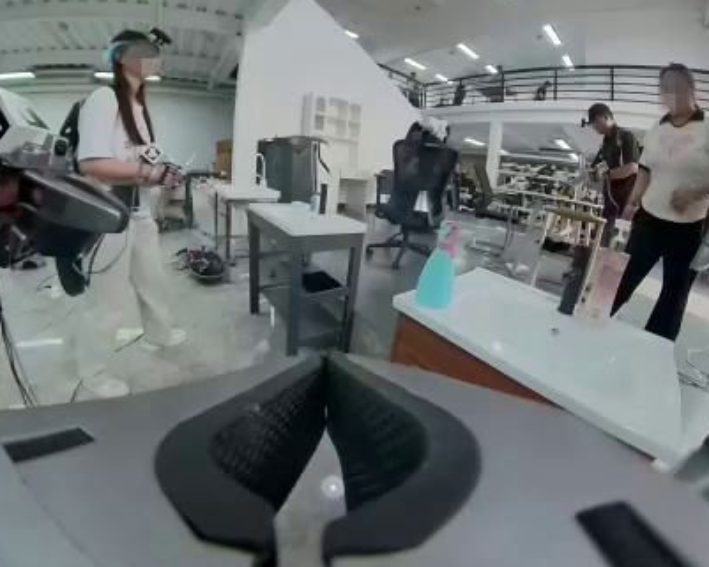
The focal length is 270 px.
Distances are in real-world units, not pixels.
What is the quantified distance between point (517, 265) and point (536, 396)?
7.334 feet

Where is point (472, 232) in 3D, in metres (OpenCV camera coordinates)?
(1.869, -0.743, 4.024)

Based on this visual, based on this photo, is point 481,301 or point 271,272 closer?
point 481,301

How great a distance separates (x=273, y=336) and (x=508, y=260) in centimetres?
253.3

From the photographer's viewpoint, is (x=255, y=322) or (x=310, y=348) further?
(x=255, y=322)

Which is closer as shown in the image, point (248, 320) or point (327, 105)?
point (248, 320)

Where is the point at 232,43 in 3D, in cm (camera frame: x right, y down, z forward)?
(-171.7, -337.2, 257.9)

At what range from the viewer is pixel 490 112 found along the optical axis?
216.82 inches

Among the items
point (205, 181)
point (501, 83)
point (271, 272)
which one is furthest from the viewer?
point (501, 83)

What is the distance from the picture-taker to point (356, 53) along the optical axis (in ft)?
11.868

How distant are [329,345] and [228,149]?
3.087 metres

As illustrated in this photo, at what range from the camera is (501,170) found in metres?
5.934

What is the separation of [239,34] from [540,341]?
4.211 meters

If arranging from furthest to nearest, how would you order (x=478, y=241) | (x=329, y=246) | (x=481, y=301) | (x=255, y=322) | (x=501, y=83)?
(x=501, y=83)
(x=478, y=241)
(x=255, y=322)
(x=329, y=246)
(x=481, y=301)

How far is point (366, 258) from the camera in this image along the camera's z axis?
251.1 cm

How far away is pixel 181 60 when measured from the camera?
3.095 m

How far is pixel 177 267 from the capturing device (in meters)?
2.456

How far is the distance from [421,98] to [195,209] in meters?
7.257

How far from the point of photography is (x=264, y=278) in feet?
7.563

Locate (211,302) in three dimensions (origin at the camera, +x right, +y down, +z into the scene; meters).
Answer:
(-1.136, 0.194, 2.001)

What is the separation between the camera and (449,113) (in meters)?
6.253

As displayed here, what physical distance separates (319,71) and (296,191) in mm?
2396

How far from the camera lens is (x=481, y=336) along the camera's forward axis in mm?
563
